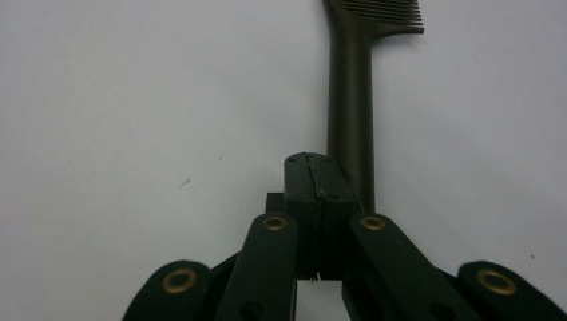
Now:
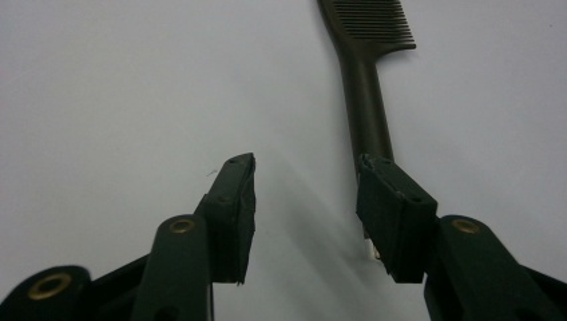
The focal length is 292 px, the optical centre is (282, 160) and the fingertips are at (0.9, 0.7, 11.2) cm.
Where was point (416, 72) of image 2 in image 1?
[422, 58]
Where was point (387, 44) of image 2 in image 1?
[389, 25]
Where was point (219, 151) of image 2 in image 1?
[190, 158]
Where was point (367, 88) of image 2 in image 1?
[353, 70]
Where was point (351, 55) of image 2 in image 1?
[342, 32]
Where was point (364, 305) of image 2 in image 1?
out of view
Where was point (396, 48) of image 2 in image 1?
[400, 31]
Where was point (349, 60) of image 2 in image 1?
[339, 38]
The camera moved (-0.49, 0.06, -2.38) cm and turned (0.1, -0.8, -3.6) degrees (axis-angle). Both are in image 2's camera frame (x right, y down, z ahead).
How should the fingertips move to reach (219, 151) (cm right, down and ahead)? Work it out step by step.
In image 1: (190, 158)
Lens distortion: small
With the camera's turn undone = (190, 158) rotated by (-0.1, 0.8, 3.6) degrees = (195, 153)
Disparity in x = 195 − 219 = -24 px
Pixels from centre = 195 − 282 = -87 px
Depth = (focal length × move right − pixels from centre × move ahead) / disparity = (292 × (-0.49) − (-87) × (-2.38)) / (-24) = (-143.08 − 207.06) / (-24) = -350.14 / (-24) = 14.6 cm
Right of the camera = (x − centre x) × depth / focal length = (219 − 282) × 14.6 / 292 = -3.1 cm
Down from the camera = (y − centre y) × depth / focal length = (151 − 160) × 14.6 / 292 = -0.5 cm
From the fingertips = (right, down, depth) − fingertips = (-3.1, -0.5, 14.6) − (0.9, 0.7, 11.2) = (-4.0, -1.2, 3.4) cm
Is that point where the fingertips would close? no
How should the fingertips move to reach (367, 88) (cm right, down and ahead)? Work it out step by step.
In image 1: (353, 70)
Lens distortion: small
With the camera's turn undone = (353, 70) rotated by (-0.1, 0.8, 3.6) degrees = (363, 75)
Disparity in y = 75 − 88 = -13 px
Pixels from centre = 75 − 160 = -85 px
Depth = (focal length × move down − pixels from centre × move ahead) / disparity = (292 × 0.06 − (-85) × (-2.38)) / (-13) = (17.52 − 202.3) / (-13) = -184.78 / (-13) = 14.2 cm
Right of the camera = (x − centre x) × depth / focal length = (367 − 282) × 14.2 / 292 = 4.1 cm
Down from the camera = (y − centre y) × depth / focal length = (88 − 160) × 14.2 / 292 = -3.5 cm
From the fingertips = (right, down, depth) − fingertips = (4.1, -3.5, 14.2) − (0.9, 0.7, 11.2) = (3.2, -4.2, 3.0) cm
Is that point where the fingertips would close? no
